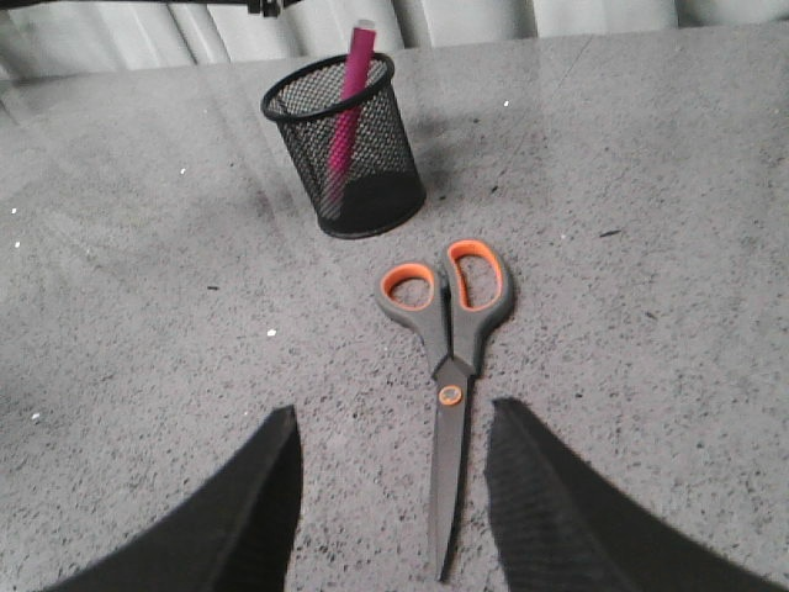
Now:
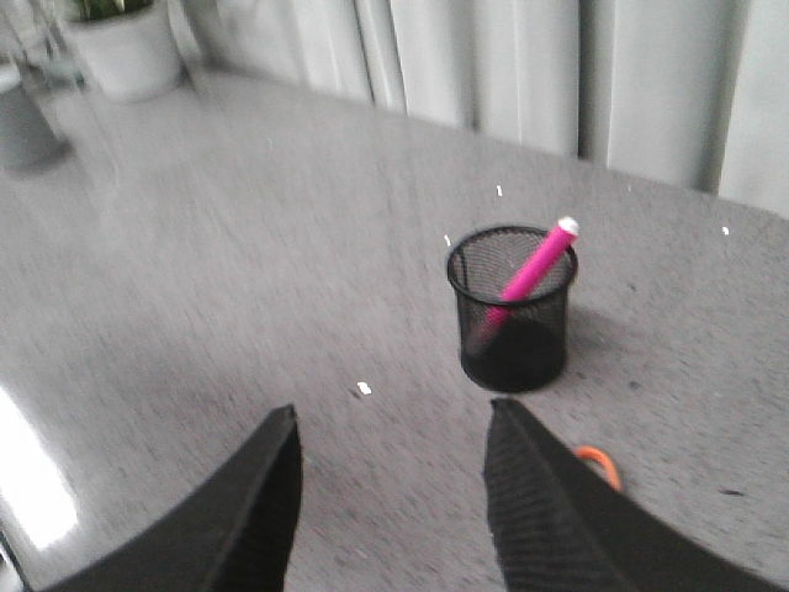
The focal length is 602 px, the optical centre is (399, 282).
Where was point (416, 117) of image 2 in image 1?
[240, 62]
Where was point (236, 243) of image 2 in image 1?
[60, 208]
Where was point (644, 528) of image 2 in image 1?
on the gripper
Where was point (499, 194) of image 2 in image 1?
hidden
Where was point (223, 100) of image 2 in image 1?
[35, 108]
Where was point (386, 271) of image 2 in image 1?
[230, 182]
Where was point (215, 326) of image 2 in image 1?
[45, 280]
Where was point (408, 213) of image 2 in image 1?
[246, 133]
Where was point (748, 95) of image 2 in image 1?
out of view
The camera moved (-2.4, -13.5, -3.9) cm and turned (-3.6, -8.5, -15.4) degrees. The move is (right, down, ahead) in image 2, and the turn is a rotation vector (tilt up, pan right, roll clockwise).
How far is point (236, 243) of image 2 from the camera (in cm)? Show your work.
In image 1: (60, 208)
Lens distortion: small
Corrected for the turn = (60, 208) rotated by (3.6, 8.5, 15.4) degrees = (199, 104)
Shift in y = 104 - 243 = -139 px
Pixels from centre = 104 - 282 = -178 px
Depth = (focal length · move down - pixels from centre · move ahead) / shift = (602 · (-13.5) - (-178) · (-3.9)) / (-139) = (-8127 - 694.2) / (-139) = -8821.2 / (-139) = 63.5 cm
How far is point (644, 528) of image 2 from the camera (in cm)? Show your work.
In image 1: it moves with the camera, so can't triangulate
Depth by eye ≈ 7.1 cm
